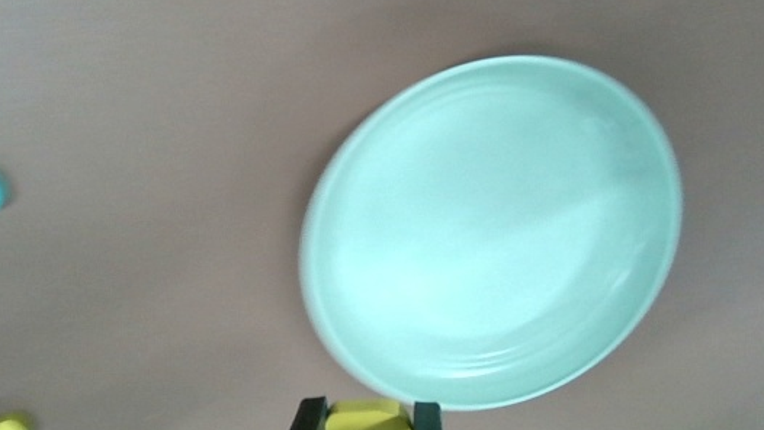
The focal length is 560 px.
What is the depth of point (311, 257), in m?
0.28
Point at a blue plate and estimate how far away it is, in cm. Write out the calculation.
Position in the image: (491, 227)
Opposite edges: (312, 322), (668, 144)
Size in pixels = sqrt((668 - 312)^2 + (322 - 144)^2) = 398 px
Physical size ≈ 20.6 cm
Depth = focal length * physical size / size in pixels = 560 * 20.6 / 398 = 29.0 cm
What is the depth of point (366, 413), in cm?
15.0
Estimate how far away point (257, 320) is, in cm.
30.6
